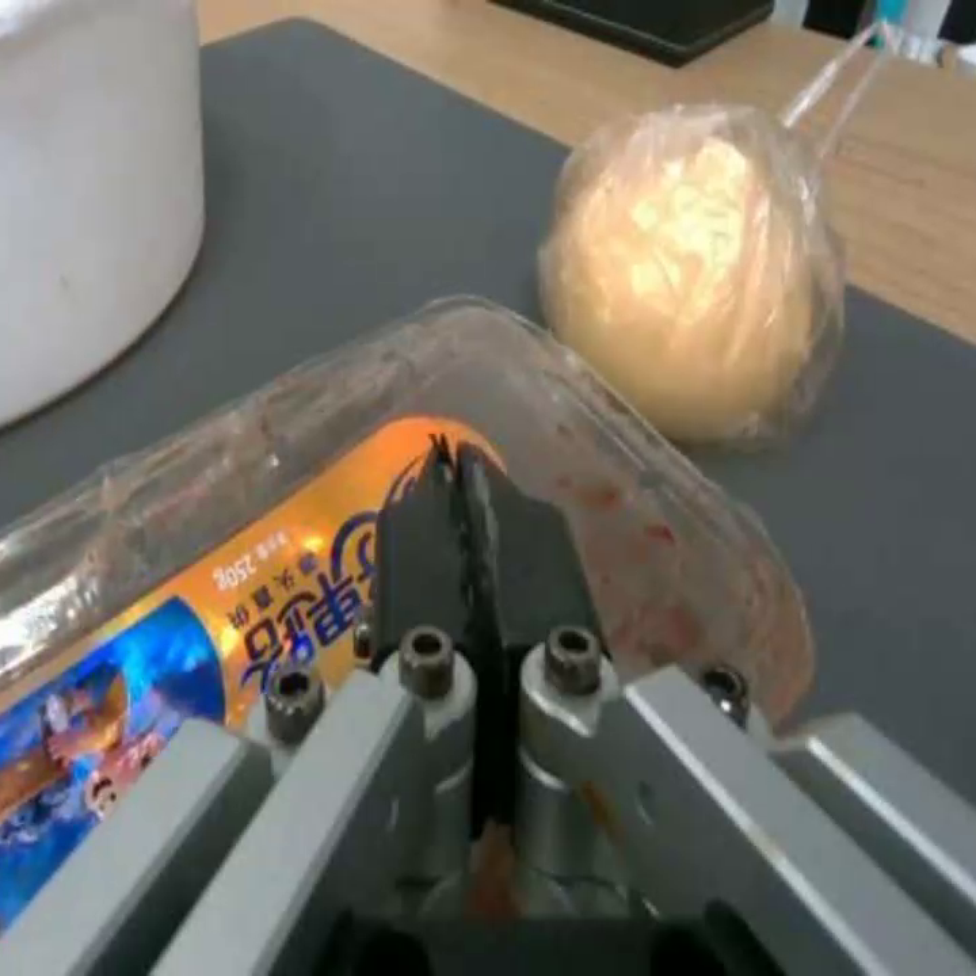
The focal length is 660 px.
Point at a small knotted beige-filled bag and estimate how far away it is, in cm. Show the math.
Location: (697, 271)
Edge pixels: (555, 192), (840, 245)
Size in pixels = √((840 − 555)² + (245 − 192)²) = 290 px
Actual size ≈ 7.9 cm
Depth = focal length × actual size / size in pixels = 660 × 7.9 / 290 = 18.0 cm
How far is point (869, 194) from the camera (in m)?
0.289
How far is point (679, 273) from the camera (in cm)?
17.4
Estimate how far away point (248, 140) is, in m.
0.329
